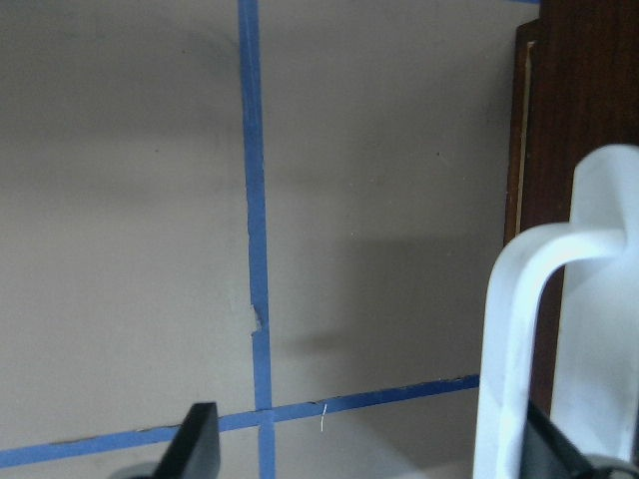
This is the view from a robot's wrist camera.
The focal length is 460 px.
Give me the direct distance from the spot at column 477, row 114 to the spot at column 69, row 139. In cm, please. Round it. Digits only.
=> 22
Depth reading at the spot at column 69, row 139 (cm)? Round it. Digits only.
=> 22
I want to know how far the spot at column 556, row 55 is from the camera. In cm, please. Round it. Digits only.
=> 25
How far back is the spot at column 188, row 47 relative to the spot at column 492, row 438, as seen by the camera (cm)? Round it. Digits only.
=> 8
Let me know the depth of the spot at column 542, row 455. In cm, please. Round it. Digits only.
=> 12
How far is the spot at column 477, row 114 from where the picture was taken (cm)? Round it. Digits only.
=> 28
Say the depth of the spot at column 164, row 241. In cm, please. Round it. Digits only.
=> 24
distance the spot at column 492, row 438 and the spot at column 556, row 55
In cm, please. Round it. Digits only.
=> 20
